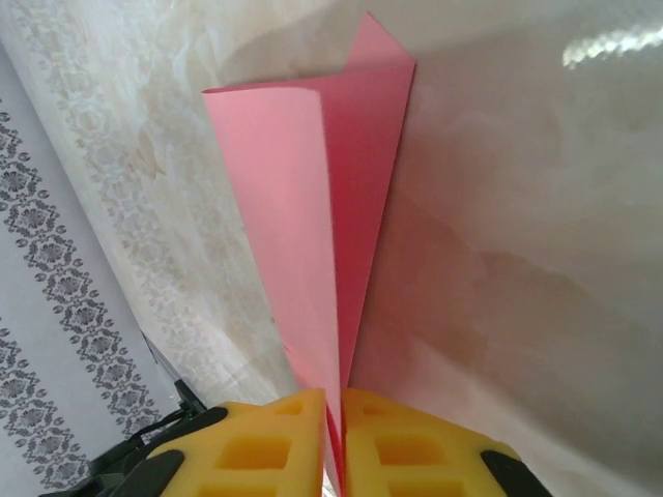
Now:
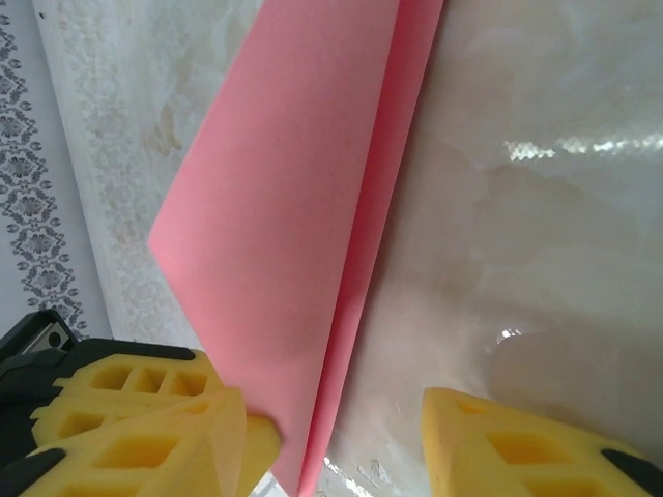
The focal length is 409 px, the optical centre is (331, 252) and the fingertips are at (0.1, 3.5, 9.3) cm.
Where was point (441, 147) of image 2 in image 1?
[432, 221]
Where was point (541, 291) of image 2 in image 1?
[551, 374]
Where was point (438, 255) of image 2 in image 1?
[442, 323]
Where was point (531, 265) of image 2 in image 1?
[537, 351]
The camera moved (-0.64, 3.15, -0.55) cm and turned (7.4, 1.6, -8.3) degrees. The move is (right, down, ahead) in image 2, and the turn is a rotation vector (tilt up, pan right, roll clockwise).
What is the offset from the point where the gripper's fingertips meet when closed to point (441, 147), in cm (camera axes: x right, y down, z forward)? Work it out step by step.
Match in image 1: (432, 221)
Lens distortion: small
With the camera's turn undone = (432, 221) rotated by (-7.4, -1.6, 8.3) degrees = (420, 288)
Disparity in y = 288 - 147 = 141 px
Pixels from centre = 288 - 252 = 36 px
Depth = (focal length * move down - pixels from centre * move ahead) / disparity = (409 * 3.15 - 36 * (-0.55)) / 141 = (1288.35 - (-19.8)) / 141 = 1308.15 / 141 = 9.3 cm
Right of the camera = (x - centre x) * depth / focal length = (441 - 331) * 9.3 / 409 = 2.5 cm
Down from the camera = (y - centre y) * depth / focal length = (147 - 252) * 9.3 / 409 = -2.4 cm
Offset = (right, down, depth) - fingertips = (2.5, -2.4, 9.3) - (0.1, 3.5, 9.3) = (2.4, -5.9, 0.0) cm
If I closed now, would that point be between the fingertips? no
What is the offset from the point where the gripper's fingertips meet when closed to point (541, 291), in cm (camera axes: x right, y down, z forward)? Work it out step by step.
Match in image 1: (551, 374)
Lens distortion: small
With the camera's turn undone = (551, 374) rotated by (-7.4, -1.6, 8.3) degrees = (523, 463)
Disparity in y = 463 - 291 = 172 px
Pixels from centre = 463 - 252 = 211 px
Depth = (focal length * move down - pixels from centre * move ahead) / disparity = (409 * 3.15 - 211 * (-0.55)) / 172 = (1288.35 - (-116.05)) / 172 = 1404.4 / 172 = 8.2 cm
Right of the camera = (x - centre x) * depth / focal length = (541 - 331) * 8.2 / 409 = 4.2 cm
Down from the camera = (y - centre y) * depth / focal length = (291 - 252) * 8.2 / 409 = 0.8 cm
Offset = (right, down, depth) - fingertips = (4.2, 0.8, 8.2) - (0.1, 3.5, 9.3) = (4.1, -2.7, -1.1) cm
If I closed now, would that point be between the fingertips? no
